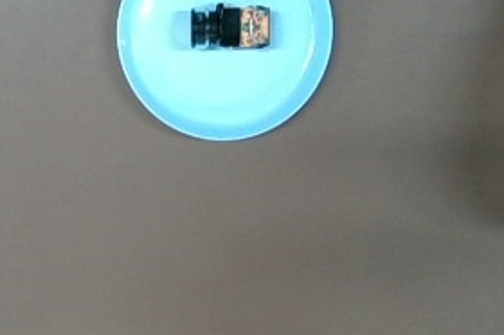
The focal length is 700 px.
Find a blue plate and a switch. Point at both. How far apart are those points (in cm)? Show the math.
Blue plate: pixel (177, 89), depth ~ 62.5 cm
Switch: pixel (231, 27), depth ~ 59.2 cm
Difference across the image ~ 6.6 cm
Depth difference = 62.5 - 59.2 = 3.3 cm
Distance = sqrt(difference across the image**2 + depth difference**2) = sqrt(6.6**2 + 3.3**2) = 7.4 cm
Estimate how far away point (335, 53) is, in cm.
62.1
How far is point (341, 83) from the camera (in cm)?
62.6
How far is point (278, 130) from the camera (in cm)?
63.6
